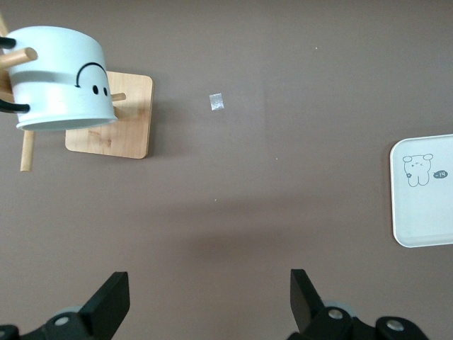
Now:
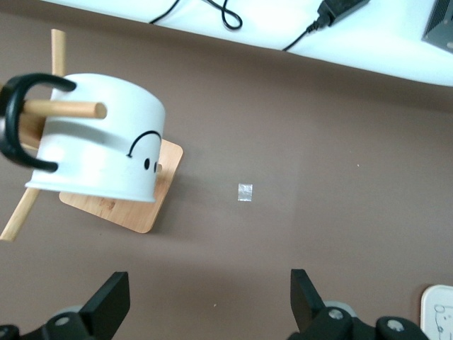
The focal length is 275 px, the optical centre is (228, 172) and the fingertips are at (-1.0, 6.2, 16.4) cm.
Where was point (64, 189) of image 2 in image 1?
[40, 121]
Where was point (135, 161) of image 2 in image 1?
[84, 89]
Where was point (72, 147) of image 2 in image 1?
[34, 90]
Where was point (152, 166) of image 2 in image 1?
[101, 90]
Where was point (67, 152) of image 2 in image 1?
[32, 95]
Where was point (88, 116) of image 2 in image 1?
[25, 60]
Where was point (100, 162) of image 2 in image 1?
[58, 96]
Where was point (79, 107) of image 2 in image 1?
[17, 55]
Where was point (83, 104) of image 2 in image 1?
[18, 52]
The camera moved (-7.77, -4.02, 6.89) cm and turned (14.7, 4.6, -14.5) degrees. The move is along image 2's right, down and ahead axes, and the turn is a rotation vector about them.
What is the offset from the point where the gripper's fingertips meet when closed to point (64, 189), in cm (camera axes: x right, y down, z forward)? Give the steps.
Match in image 1: (40, 121)
Lens distortion: small
Corrected for the turn = (40, 121) rotated by (-14.7, -4.6, 14.5) degrees = (24, 141)
Disparity in y = 141 - 189 = -48 px
Pixels from centre = 141 - 172 = -31 px
Depth = (focal length * move down - pixels from centre * move ahead) / disparity = (275 * (-4.02) - (-31) * 6.89) / (-48) = (-1105.5 - (-213.59)) / (-48) = -891.91 / (-48) = 18.6 cm
Right of the camera ~ -11.2 cm
Down from the camera ~ 1.1 cm
From the fingertips = (right, down, depth) - fingertips = (-11.2, 1.1, 18.6) - (-1.0, 6.2, 16.4) = (-10.2, -5.1, 2.2) cm
Between the fingers? no
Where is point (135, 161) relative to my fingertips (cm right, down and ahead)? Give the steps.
Match in image 1: (84, 89)
Lens distortion: small
Corrected for the turn = (84, 89) rotated by (-14.7, -4.6, 14.5) degrees = (81, 124)
Disparity in x = 81 - 135 = -54 px
Pixels from centre = 81 - 228 = -147 px
Depth = (focal length * move right - pixels from centre * move ahead) / disparity = (275 * (-7.77) - (-147) * 6.89) / (-54) = (-2136.75 - (-1012.83)) / (-54) = -1123.92 / (-54) = 20.8 cm
Right of the camera = (x - centre x) * depth / focal length = (135 - 228) * 20.8 / 275 = -7.0 cm
Down from the camera = (y - centre y) * depth / focal length = (161 - 172) * 20.8 / 275 = -0.8 cm
From the fingertips = (right, down, depth) - fingertips = (-7.0, -0.8, 20.8) - (-1.0, 6.2, 16.4) = (-6.0, -7.0, 4.4) cm
Between the fingers? no
